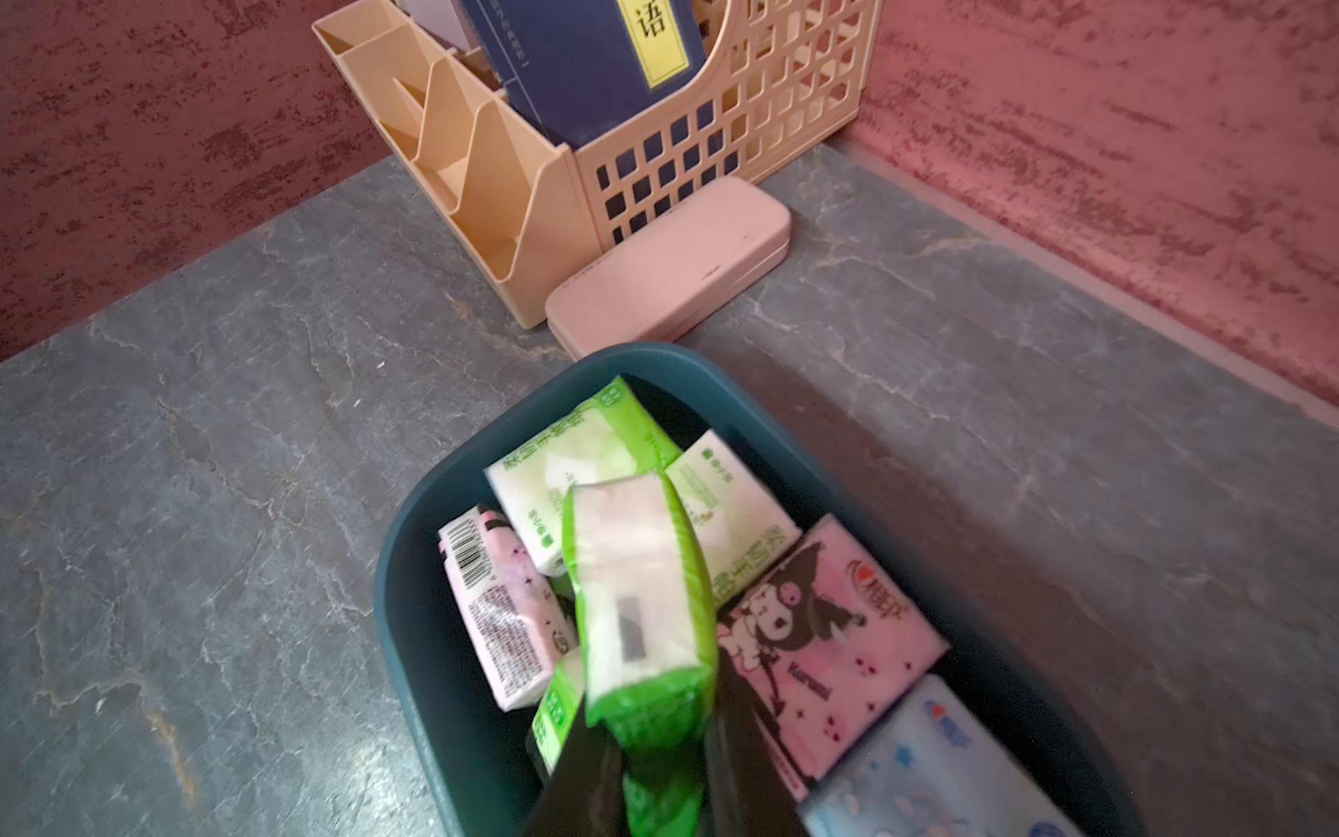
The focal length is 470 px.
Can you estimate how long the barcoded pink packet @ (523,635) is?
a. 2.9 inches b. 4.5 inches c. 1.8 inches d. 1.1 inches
a

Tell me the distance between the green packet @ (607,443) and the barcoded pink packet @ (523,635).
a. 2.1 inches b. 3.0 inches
b

